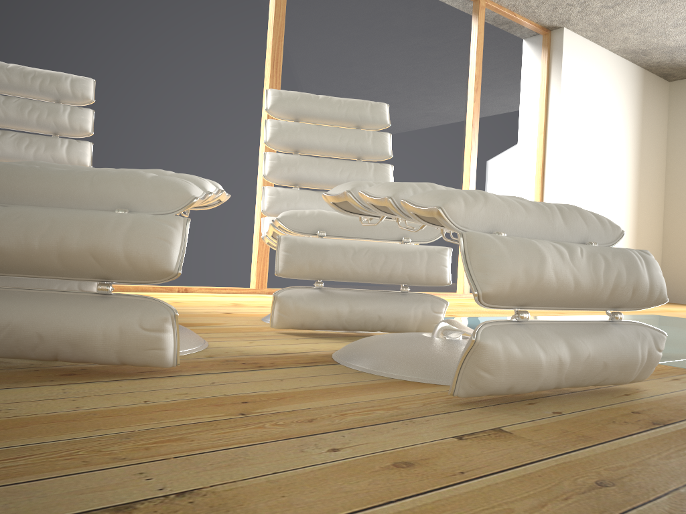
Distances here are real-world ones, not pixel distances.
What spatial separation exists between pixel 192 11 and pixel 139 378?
9.06ft

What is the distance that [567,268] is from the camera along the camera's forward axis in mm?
1081

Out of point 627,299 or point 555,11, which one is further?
point 555,11

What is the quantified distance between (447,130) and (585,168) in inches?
68.7

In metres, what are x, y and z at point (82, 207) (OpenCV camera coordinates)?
(-0.52, -0.06, 1.19)

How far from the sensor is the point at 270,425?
83cm

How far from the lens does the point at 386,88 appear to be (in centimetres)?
422

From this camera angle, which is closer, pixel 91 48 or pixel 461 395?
pixel 461 395

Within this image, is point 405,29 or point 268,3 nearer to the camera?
point 268,3

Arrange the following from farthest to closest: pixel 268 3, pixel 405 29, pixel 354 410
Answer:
pixel 405 29, pixel 268 3, pixel 354 410

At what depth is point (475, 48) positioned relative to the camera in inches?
189

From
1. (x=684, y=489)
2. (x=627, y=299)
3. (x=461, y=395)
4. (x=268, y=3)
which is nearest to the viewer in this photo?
(x=684, y=489)

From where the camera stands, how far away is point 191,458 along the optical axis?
68 centimetres

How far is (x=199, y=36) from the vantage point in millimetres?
3352

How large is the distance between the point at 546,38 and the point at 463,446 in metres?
5.36

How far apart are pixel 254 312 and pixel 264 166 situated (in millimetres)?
602

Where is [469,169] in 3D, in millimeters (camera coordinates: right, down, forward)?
(1017, -557, 4756)

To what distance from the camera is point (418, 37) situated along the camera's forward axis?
4.41 metres

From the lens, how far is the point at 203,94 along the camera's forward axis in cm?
337

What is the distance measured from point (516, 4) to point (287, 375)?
15.2 ft

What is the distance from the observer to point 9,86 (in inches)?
95.8

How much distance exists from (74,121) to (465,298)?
3.16m

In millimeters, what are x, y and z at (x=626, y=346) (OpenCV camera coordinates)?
(561, 212, 1176)
